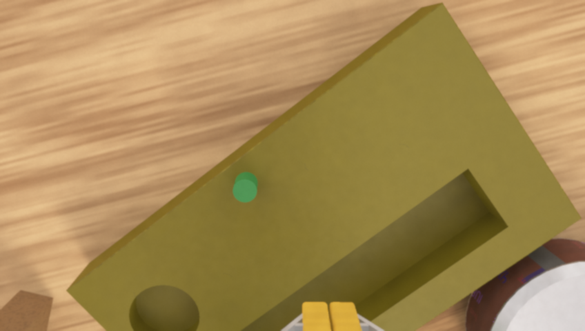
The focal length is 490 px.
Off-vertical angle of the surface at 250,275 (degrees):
90
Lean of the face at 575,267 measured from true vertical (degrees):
44
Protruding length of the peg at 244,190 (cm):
1.1
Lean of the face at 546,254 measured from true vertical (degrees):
0
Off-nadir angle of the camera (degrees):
14
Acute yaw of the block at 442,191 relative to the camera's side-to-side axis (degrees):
37
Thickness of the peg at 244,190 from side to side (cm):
1.0
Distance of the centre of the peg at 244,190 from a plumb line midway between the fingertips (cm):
4.5
